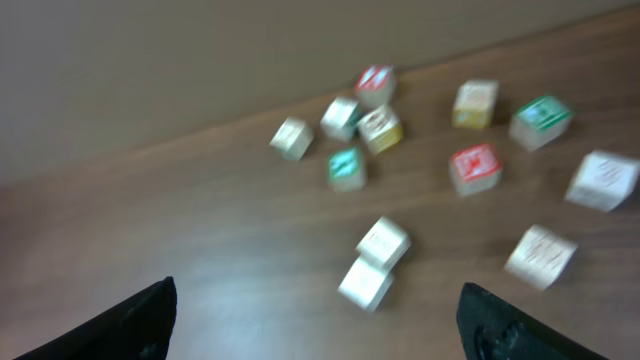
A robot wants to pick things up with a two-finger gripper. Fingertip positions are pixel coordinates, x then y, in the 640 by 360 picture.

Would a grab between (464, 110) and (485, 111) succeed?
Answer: No

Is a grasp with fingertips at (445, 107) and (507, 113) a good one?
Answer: Yes

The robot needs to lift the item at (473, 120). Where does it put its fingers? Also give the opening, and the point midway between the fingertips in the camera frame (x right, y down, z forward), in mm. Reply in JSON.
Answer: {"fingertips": [[448, 108], [503, 114]], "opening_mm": 53, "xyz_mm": [163, -70, 332]}

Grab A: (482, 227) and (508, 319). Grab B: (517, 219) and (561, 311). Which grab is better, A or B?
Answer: B

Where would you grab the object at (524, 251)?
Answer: [[501, 243], [572, 282]]

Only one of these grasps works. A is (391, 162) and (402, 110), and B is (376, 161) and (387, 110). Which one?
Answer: B

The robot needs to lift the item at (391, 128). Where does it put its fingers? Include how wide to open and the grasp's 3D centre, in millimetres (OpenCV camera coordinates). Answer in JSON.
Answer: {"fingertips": [[358, 146], [403, 123]], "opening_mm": 56, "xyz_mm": [71, -49, 361]}

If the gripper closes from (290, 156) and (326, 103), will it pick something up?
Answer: No

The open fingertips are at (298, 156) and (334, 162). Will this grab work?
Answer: No

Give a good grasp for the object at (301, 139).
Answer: [[284, 175], [320, 119]]

